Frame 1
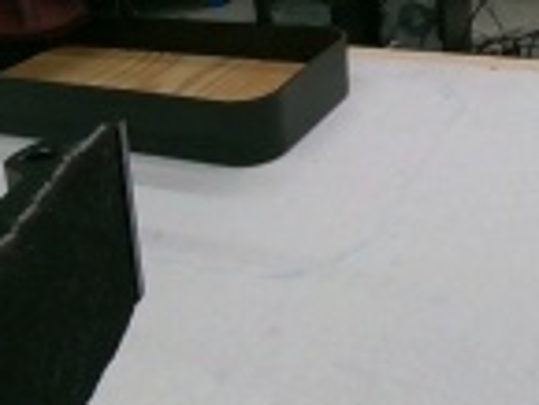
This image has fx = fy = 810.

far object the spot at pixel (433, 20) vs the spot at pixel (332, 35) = spot at pixel (433, 20)
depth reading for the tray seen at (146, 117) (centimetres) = 35
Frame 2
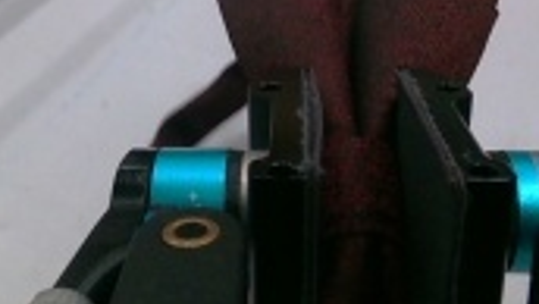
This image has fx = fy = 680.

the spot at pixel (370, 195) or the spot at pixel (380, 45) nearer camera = spot at pixel (370, 195)
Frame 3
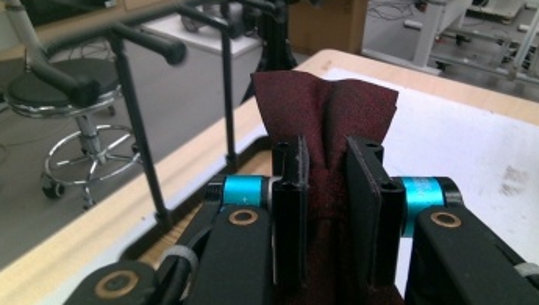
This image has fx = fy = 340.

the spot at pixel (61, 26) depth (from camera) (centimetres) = 229
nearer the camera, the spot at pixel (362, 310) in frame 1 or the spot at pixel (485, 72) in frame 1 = spot at pixel (362, 310) in frame 1
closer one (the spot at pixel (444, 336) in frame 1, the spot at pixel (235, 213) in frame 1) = spot at pixel (444, 336) in frame 1
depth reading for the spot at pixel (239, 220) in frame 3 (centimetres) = 7
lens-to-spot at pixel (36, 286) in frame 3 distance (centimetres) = 28
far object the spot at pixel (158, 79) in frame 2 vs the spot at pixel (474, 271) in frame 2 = spot at pixel (158, 79) in frame 2
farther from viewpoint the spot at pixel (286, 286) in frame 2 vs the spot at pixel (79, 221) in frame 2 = spot at pixel (79, 221) in frame 2
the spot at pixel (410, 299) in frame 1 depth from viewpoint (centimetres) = 25
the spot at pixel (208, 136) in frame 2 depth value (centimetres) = 22
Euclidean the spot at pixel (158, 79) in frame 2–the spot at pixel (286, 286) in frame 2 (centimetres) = 16
